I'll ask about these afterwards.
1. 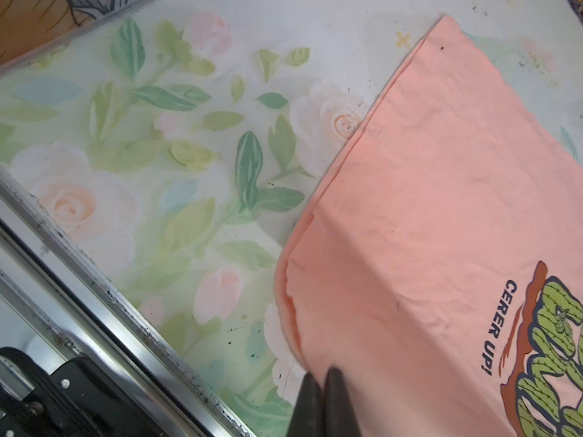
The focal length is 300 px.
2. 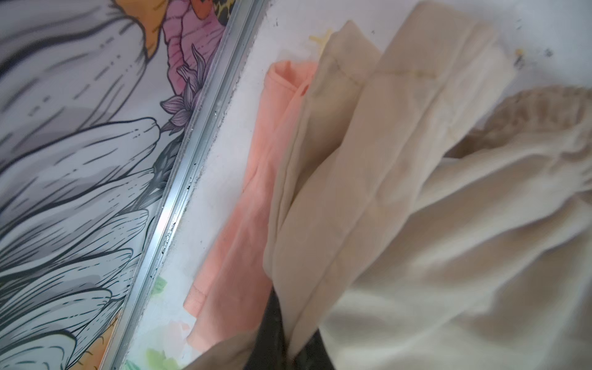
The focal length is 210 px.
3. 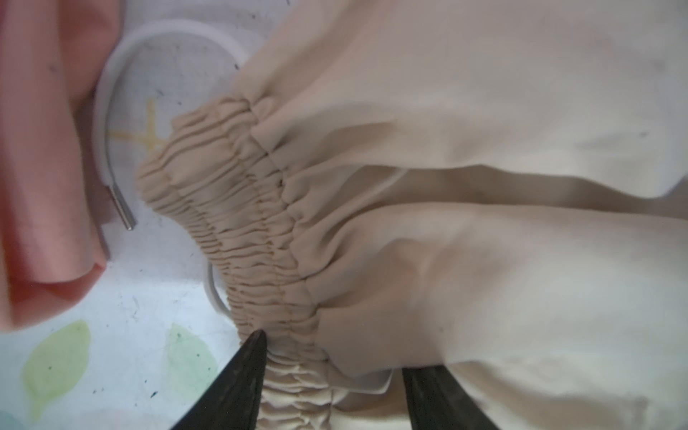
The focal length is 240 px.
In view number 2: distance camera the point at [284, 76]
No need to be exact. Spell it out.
one hundred forty-one millimetres

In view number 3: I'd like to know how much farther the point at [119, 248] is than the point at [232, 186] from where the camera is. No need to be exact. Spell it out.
twenty-five millimetres

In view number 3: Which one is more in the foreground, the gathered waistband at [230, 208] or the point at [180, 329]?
the gathered waistband at [230, 208]

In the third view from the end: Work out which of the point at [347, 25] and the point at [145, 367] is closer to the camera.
the point at [145, 367]

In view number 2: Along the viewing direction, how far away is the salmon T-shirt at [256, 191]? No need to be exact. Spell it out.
one hundred fifty-six millimetres

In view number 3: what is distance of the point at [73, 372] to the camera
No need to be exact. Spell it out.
one hundred twenty-five millimetres

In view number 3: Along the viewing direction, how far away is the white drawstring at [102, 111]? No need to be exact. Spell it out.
ninety-seven millimetres

